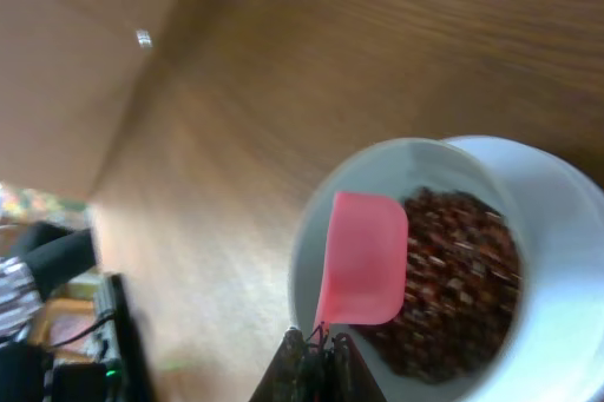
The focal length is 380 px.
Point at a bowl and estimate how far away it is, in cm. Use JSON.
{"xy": [560, 363], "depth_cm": 15.5}
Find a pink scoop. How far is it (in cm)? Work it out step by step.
Pixel: (361, 295)
Edge pixels: (357, 323), (375, 195)
Span in the image = sqrt((375 - 357)^2 + (323 - 195)^2) = 129 px
Real span ≈ 3.6 cm
Distance = focal length * real span / span in the image = 380 * 3.6 / 129 = 10.6 cm
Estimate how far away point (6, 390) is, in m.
0.380
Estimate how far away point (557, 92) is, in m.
0.216
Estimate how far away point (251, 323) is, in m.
0.358
